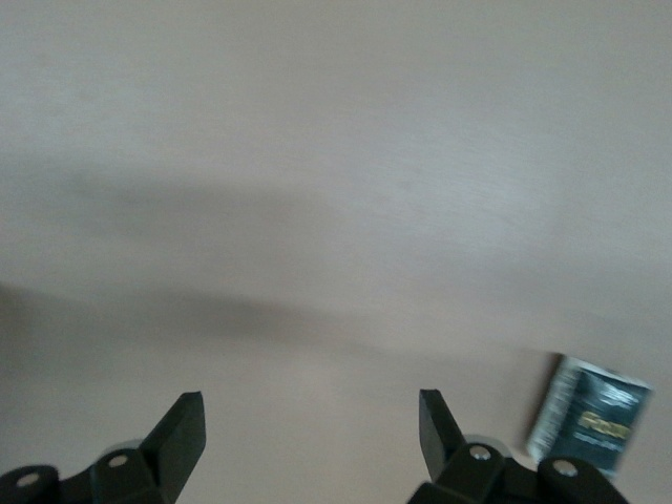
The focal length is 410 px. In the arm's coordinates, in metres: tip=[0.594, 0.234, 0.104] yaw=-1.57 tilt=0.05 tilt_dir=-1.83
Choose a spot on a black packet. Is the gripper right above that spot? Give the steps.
Black packet: at (593, 404)
Spot straight below the gripper: (312, 323)
Error right in the picture: about 0.184 m
Error up in the picture: about -0.055 m
Picture right, in the arm's axes = (cos(yaw), sin(yaw)) = (cos(-1.57), sin(-1.57)) = (0.001, -1.000)
Picture up, in the arm's axes = (-sin(yaw), cos(yaw)) = (1.000, 0.001)
Move = error right * picture right + error up * picture up = 0.184 * (0.001, -1.000) + (-0.055) * (1.000, 0.001) = (-0.055, -0.184) m
New position = tip + move = (0.594, 0.234) + (-0.055, -0.184) = (0.539, 0.050) m
Length of the move = sqrt((-0.055)^2 + (-0.184)^2) = 0.192 m
Lined up (within 0.02 m)? 0.192 >= 0.02, so no
